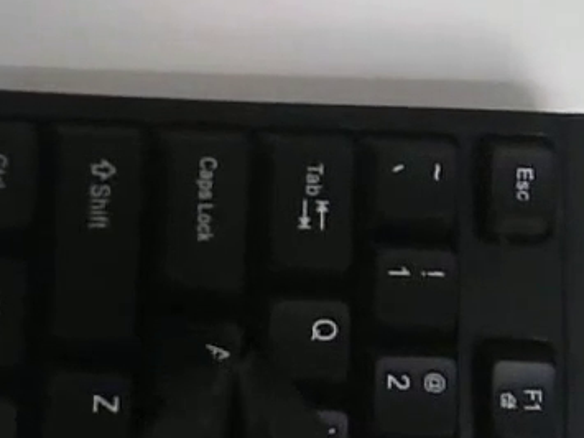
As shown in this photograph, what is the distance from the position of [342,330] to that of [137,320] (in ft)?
0.119

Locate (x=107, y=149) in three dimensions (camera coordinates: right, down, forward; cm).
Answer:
(-3.3, -1.3, 14.3)

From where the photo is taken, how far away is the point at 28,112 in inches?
5.73

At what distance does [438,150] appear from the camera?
0.151m

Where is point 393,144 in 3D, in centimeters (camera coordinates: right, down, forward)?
(1.8, -1.4, 15.0)

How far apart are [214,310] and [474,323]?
0.153 feet

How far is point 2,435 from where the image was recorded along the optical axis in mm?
135

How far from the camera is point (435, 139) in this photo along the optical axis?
5.96 inches

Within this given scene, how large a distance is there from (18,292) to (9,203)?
16 mm

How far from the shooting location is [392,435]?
0.143m

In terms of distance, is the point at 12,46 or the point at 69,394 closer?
the point at 69,394

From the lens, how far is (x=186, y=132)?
5.75 inches

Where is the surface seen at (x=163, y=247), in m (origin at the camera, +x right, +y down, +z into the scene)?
(-0.023, 0.005, 0.142)

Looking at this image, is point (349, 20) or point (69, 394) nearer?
point (69, 394)

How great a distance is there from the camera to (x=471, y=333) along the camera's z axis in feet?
0.486

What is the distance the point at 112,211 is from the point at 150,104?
0.022 m

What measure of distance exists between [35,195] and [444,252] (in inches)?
2.91

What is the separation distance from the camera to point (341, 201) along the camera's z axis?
14.7 centimetres

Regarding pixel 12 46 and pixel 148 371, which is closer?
pixel 148 371

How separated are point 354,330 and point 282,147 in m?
0.035

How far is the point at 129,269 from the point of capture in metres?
0.141
